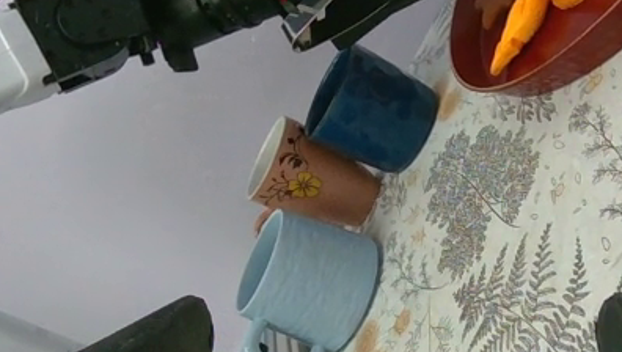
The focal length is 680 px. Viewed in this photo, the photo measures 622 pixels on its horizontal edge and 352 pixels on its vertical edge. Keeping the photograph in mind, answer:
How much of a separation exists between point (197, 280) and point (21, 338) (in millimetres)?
341

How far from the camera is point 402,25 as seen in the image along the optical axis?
0.726 m

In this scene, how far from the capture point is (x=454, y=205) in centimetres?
46.1

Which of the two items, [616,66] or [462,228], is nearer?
[616,66]

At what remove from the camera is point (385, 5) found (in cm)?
46.5

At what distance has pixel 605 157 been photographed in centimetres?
32.3

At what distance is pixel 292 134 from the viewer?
591 millimetres

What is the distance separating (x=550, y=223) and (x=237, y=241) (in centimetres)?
51.1

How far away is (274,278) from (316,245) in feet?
0.138

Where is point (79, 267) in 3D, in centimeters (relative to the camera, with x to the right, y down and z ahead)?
(-25.7, 10.6, 80.3)

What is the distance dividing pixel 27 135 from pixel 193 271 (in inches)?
8.89

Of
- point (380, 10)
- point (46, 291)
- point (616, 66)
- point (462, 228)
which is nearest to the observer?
point (616, 66)

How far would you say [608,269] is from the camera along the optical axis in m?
0.285

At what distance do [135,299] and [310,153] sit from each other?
1.143 ft

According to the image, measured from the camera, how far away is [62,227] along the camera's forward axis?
78.3cm

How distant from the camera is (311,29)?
19.35 inches

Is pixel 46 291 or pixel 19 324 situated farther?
pixel 46 291

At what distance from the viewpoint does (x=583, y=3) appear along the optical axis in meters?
0.400

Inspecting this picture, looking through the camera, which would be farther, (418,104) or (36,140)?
(36,140)

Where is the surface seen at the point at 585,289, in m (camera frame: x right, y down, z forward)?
(0.125, 0.052, 0.294)

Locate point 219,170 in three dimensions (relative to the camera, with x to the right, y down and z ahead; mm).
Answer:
(-98, -5, 774)

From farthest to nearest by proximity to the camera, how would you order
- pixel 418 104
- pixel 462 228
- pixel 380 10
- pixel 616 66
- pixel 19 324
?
pixel 418 104 → pixel 19 324 → pixel 380 10 → pixel 462 228 → pixel 616 66

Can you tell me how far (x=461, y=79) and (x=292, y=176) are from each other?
179mm
